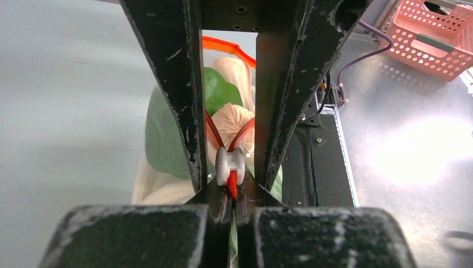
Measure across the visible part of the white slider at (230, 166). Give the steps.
Physical size ≈ 1.3 cm
Edges: (215, 166), (245, 166)
Apparent size = 245 - 215 = 30 px
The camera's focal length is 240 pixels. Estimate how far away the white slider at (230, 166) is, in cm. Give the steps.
Distance = focal length · physical size / apparent size = 240 · 1.3 / 30 = 10.4 cm
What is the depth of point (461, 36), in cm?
68.8
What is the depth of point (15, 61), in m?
0.460
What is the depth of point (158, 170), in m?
0.181
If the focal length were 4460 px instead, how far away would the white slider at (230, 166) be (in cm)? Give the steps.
Distance = focal length · physical size / apparent size = 4460 · 1.3 / 30 = 193.3 cm
